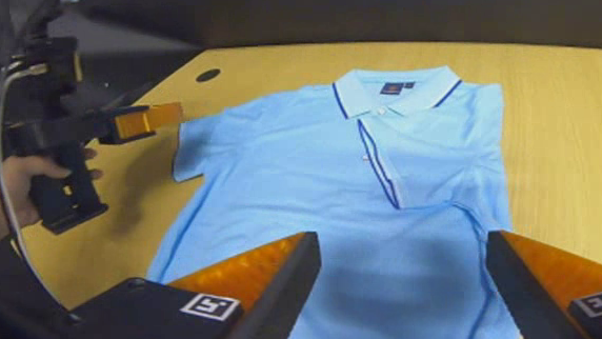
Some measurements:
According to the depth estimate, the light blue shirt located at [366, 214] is 313 millimetres from the camera.
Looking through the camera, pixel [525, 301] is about 83 millimetres away.
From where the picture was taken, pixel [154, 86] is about 813 millimetres away.
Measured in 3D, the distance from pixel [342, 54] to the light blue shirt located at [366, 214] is 384 millimetres.
